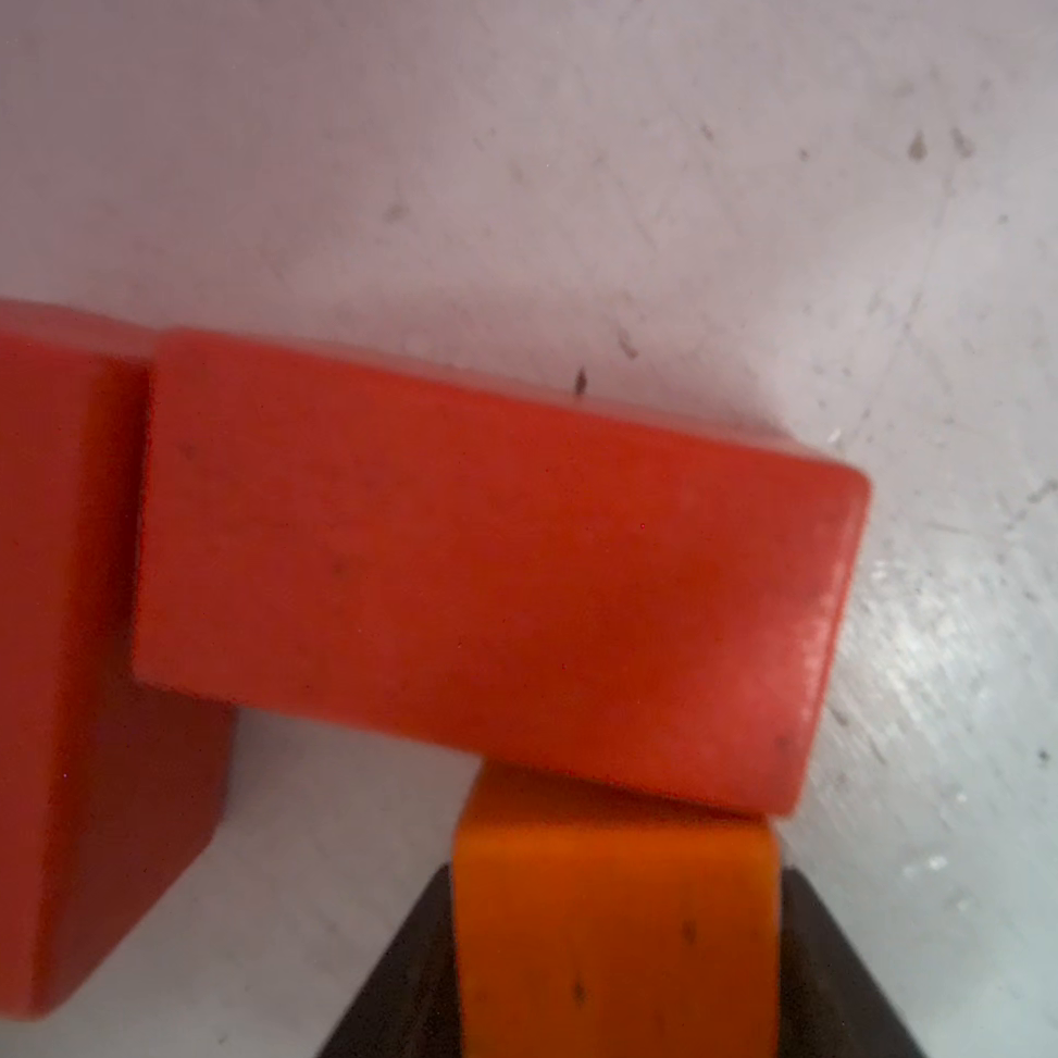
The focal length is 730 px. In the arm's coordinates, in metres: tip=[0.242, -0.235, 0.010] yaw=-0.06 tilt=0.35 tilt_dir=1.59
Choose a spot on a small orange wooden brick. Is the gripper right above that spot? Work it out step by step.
Small orange wooden brick: pixel (618, 983)
Where the gripper would land: (612, 909)
Error right in the image ~ 0.001 m
Error up in the image ~ 0.013 m, after correcting for the viewing angle (in raw pixels, the point is below the landing spot)
Image right, in the arm's axes = (cos(yaw), sin(yaw)) = (cos(-0.06), sin(-0.06)) = (0.998, -0.060)
Image up, in the arm's axes = (-sin(yaw), cos(yaw)) = (0.060, 0.998)
Move = error right * image right + error up * image up = 0.001 * (0.998, -0.060) + 0.013 * (0.060, 0.998) = (0.002, 0.013) m
Goal = tip + move = (0.242, -0.235) + (0.002, 0.013) = (0.244, -0.222) m
Distance to move = sqrt(0.002**2 + 0.013**2) = 0.013 m
Lined up (within 0.02 m)? 0.013 < 0.02, so yes
